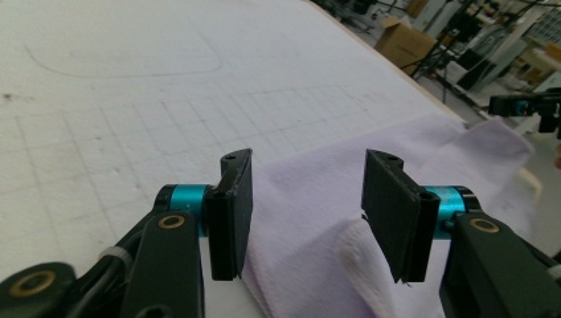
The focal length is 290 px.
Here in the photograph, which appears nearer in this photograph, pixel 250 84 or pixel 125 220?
pixel 125 220

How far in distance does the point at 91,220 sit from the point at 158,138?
0.065m

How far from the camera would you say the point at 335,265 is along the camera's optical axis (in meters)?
0.165

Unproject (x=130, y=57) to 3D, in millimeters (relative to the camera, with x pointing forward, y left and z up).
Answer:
(225, 118, 80)

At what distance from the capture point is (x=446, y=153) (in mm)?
312

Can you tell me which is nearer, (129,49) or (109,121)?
(109,121)

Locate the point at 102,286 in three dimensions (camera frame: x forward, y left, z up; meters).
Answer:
(0.054, 0.034, -0.024)

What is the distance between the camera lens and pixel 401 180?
0.080 metres

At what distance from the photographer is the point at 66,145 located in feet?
0.497

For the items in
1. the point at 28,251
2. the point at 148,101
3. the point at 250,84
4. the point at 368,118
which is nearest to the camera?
the point at 28,251

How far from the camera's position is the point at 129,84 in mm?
203

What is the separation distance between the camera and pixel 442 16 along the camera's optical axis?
3180 millimetres

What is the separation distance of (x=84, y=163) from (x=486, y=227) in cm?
17.2

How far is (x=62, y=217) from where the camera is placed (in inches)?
4.99

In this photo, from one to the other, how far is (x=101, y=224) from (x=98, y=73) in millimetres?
120

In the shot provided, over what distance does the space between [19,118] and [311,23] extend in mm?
437

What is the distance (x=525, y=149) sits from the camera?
1.050ft
